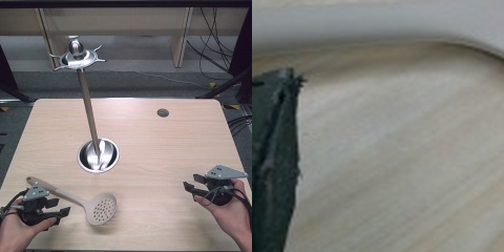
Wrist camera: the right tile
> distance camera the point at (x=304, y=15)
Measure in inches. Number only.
5.9
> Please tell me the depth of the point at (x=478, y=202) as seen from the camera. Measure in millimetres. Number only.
155
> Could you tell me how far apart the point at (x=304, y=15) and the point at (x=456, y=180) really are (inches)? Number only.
2.6
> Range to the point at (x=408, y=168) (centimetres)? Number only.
15.5
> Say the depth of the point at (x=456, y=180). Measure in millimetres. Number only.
156
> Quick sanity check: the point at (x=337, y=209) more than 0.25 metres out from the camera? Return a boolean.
False
